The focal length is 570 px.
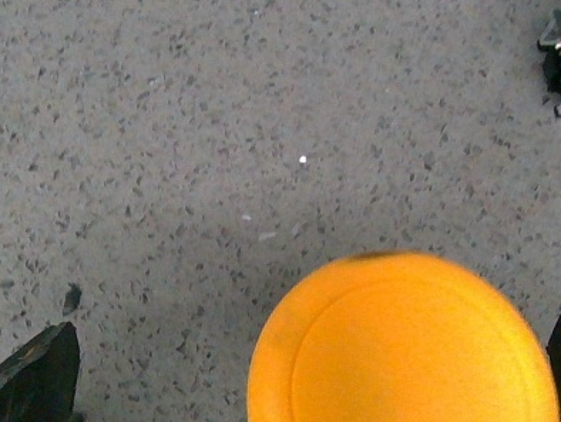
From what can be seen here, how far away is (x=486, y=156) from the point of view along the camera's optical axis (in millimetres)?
177

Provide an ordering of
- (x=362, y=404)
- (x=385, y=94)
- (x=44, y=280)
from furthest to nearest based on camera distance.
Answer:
(x=385, y=94), (x=44, y=280), (x=362, y=404)

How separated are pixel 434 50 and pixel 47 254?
139 mm

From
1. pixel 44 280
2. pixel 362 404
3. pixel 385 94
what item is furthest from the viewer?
pixel 385 94

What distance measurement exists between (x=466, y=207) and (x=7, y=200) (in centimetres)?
13.5

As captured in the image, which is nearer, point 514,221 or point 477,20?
point 514,221

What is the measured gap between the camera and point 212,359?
148mm

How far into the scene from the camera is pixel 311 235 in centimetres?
16.4

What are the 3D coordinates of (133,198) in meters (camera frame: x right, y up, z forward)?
(-0.044, 0.004, 0.166)

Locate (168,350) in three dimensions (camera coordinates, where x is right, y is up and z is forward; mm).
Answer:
(-30, -37, 149)

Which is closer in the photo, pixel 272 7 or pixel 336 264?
pixel 336 264

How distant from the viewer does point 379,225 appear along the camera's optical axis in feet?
0.546

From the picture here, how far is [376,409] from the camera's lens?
7.4 centimetres

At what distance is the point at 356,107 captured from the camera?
0.183m

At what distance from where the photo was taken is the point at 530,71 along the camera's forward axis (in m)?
0.191

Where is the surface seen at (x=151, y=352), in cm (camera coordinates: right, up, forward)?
(-3.4, -3.7, 14.8)

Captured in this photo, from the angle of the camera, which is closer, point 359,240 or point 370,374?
point 370,374

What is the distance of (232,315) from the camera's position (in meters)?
0.153

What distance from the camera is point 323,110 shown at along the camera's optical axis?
18.2cm

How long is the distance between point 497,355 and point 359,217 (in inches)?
3.62

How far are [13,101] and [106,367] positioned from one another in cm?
9.1

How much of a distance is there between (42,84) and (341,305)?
14.4 centimetres

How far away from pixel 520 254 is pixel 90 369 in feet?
0.403
